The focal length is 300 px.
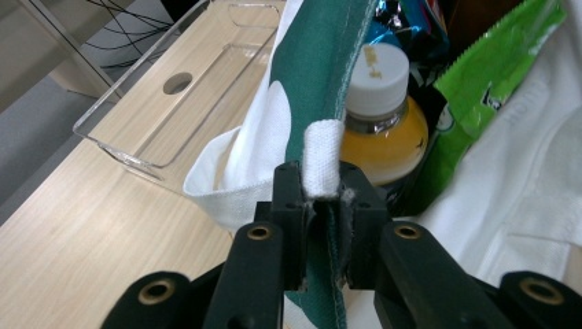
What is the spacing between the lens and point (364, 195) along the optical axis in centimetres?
8.3

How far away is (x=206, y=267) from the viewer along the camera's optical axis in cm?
27.6

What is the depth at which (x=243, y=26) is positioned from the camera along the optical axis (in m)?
0.50

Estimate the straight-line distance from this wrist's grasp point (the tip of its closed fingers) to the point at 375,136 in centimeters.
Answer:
5.6

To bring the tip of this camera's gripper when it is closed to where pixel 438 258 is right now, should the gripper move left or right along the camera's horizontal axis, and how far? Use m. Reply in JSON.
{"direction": "right", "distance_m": 0.021}

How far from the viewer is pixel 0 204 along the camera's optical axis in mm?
1375

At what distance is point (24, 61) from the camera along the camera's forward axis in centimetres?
120.3

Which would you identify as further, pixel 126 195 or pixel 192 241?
pixel 126 195

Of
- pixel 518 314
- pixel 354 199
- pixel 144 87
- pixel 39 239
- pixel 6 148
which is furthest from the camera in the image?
pixel 6 148

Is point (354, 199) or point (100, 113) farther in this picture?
point (100, 113)

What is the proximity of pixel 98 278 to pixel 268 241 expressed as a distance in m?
0.31

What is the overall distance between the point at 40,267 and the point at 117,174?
12.4 cm

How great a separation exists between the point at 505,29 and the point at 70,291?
0.41 m

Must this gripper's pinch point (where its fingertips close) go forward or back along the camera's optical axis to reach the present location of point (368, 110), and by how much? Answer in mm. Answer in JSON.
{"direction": "forward", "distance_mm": 28}

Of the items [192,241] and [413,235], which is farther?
[192,241]

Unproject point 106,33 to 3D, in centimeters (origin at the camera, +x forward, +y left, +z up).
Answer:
(188.7, 117.9, 84.0)

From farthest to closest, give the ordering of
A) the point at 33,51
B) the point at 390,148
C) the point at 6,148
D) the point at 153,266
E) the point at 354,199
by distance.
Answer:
the point at 6,148 → the point at 33,51 → the point at 153,266 → the point at 390,148 → the point at 354,199

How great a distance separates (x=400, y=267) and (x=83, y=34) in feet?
5.70

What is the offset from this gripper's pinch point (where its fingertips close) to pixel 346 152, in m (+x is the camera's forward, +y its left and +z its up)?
(0.042, -0.019, 0.014)

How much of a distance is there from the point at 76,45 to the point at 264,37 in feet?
4.35

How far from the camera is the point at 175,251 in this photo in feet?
0.96

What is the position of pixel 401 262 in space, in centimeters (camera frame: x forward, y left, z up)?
(6.0, -2.2, -2.0)

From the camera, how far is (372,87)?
13.2cm

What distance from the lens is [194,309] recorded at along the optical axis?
6.0 centimetres

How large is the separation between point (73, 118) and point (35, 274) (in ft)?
5.45

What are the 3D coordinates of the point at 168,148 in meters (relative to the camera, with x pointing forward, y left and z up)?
(0.377, 0.156, 0.021)

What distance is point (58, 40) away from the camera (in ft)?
4.21
